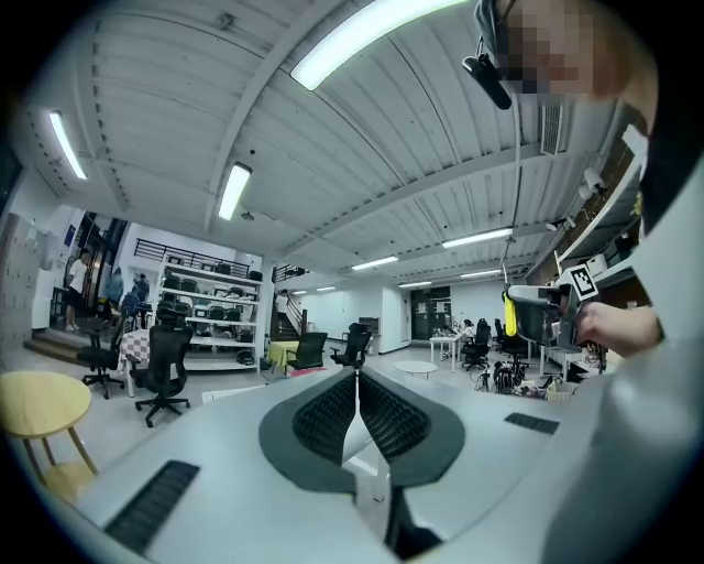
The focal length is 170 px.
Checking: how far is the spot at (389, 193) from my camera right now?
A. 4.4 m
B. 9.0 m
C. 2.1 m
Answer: C
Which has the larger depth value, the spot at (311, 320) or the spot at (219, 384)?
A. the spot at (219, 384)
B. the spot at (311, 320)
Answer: B
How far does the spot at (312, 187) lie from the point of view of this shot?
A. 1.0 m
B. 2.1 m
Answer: B
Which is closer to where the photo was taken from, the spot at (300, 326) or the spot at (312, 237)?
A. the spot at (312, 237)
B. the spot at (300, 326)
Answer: A
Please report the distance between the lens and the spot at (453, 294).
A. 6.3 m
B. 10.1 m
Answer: A
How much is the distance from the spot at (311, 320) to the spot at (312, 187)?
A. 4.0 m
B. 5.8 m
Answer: B
